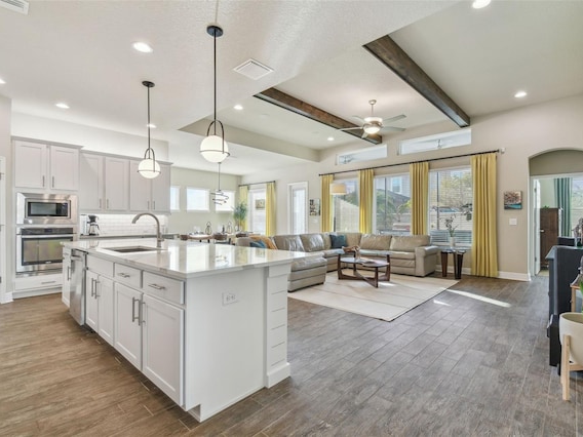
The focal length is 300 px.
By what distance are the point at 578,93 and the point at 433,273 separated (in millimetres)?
4159

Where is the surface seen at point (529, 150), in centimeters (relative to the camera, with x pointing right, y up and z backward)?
(465, 134, -572)

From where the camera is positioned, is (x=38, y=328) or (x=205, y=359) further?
(x=38, y=328)

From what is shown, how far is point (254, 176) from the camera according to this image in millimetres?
11532

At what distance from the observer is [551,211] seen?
7.44 metres

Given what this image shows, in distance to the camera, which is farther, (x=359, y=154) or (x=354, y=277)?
(x=359, y=154)

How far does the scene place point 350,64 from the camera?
4.09m

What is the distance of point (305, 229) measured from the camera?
32.4 ft

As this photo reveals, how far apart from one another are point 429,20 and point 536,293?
449 cm

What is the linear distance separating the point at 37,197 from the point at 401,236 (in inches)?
282

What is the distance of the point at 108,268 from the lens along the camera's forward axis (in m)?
2.66

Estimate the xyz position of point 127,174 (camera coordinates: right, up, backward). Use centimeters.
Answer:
(-331, 88, -601)

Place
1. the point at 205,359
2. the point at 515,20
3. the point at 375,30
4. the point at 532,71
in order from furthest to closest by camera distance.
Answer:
the point at 532,71 → the point at 515,20 → the point at 375,30 → the point at 205,359

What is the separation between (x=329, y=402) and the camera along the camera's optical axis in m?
1.98

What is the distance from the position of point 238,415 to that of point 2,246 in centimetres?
479

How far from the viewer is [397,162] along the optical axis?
24.8ft

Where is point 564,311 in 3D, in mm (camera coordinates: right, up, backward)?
(2587, -881, -2770)

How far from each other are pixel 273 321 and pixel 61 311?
3.53 metres

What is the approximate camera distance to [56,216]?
5.05 m

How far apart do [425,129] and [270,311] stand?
6.49m

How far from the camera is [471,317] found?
3665mm

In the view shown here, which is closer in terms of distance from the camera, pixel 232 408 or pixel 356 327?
pixel 232 408

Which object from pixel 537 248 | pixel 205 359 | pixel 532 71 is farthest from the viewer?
pixel 537 248
